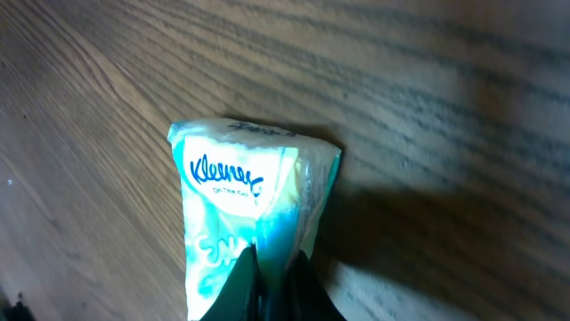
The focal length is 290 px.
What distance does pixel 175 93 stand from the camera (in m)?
0.13

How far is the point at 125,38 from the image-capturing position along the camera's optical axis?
13.7 cm

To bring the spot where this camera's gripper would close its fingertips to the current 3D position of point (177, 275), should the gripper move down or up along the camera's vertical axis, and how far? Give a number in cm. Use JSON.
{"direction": "down", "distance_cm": 2.7}

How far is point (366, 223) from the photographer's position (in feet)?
0.30

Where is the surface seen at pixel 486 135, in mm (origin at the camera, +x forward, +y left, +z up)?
(70, -50, 6)

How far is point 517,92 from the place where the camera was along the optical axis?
65 mm

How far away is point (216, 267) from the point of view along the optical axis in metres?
0.10

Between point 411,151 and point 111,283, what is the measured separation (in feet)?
0.71

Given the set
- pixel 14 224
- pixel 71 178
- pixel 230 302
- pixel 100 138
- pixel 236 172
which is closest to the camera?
pixel 230 302

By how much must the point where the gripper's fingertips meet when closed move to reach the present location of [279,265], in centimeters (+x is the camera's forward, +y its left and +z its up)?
(-1.9, 0.1, 0.7)

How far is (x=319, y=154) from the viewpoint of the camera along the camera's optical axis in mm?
81

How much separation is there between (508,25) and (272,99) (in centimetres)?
6.6

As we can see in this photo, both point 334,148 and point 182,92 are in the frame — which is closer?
point 334,148

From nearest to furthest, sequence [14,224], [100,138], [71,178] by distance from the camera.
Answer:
[100,138] < [71,178] < [14,224]

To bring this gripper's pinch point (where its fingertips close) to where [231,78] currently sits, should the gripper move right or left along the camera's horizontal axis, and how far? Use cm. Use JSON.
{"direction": "left", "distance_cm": 1.9}

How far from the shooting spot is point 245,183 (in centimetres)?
7.9

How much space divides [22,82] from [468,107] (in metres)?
0.28

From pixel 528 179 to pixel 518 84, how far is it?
0.074 feet

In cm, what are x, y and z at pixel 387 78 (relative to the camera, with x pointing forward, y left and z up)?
(7.9, -2.9, 2.2)

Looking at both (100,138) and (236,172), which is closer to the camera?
(236,172)

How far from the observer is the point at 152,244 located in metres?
0.16

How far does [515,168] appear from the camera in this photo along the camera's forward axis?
68 millimetres

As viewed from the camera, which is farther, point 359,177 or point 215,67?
point 215,67

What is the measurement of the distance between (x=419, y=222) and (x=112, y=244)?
0.613 ft

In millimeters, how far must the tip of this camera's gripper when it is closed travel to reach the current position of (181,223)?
69

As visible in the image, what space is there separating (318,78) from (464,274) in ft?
0.23

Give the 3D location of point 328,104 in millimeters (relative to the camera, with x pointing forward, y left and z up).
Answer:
(90, -14, 17)
